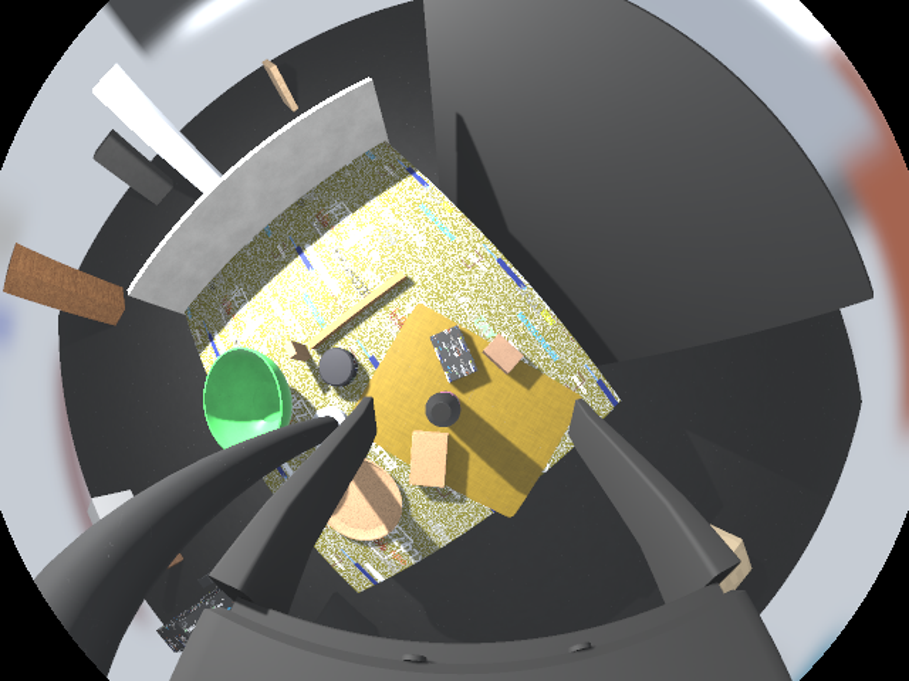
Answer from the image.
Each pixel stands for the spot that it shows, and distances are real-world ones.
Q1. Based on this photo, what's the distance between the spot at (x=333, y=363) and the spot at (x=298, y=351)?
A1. 3.3 inches

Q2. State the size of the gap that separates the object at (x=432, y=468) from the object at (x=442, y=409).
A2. 1.1 inches

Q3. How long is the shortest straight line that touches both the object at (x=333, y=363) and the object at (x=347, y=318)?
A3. 1.3 inches

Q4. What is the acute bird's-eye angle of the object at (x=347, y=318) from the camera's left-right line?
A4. 37 degrees

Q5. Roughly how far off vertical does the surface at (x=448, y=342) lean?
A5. 90 degrees

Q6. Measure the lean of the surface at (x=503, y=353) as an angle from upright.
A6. 89 degrees

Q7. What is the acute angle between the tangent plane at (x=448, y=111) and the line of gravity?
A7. 0 degrees

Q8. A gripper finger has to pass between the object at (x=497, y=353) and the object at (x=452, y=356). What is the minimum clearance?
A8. 1.0 inches

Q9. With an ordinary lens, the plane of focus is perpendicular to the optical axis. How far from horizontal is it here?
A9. 9 degrees

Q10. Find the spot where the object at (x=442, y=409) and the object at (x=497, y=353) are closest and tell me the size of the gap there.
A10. 4.1 inches

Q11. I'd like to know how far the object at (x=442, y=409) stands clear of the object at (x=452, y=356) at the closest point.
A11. 0.7 inches

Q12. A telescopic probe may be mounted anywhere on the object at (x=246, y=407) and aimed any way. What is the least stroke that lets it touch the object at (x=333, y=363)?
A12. 2.9 inches

